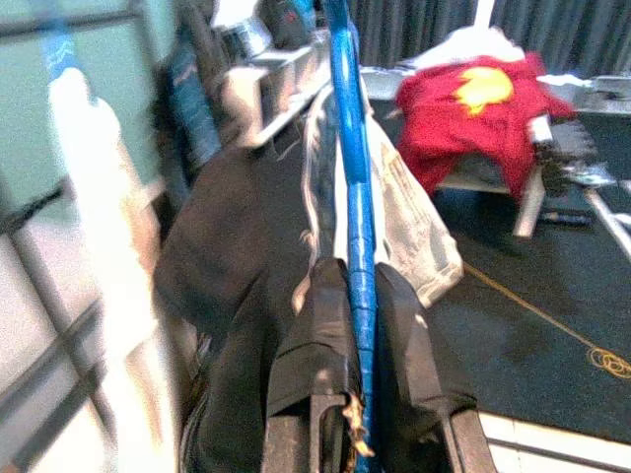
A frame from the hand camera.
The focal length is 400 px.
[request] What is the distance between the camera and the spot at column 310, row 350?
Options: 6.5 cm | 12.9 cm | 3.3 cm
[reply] 6.5 cm
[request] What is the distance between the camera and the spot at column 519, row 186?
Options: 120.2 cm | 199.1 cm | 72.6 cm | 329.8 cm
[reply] 120.2 cm
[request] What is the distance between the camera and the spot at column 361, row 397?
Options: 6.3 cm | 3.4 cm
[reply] 6.3 cm
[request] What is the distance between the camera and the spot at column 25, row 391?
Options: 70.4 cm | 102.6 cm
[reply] 70.4 cm
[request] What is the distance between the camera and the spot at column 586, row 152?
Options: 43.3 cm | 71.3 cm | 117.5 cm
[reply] 117.5 cm
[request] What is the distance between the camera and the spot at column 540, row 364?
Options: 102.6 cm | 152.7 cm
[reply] 102.6 cm
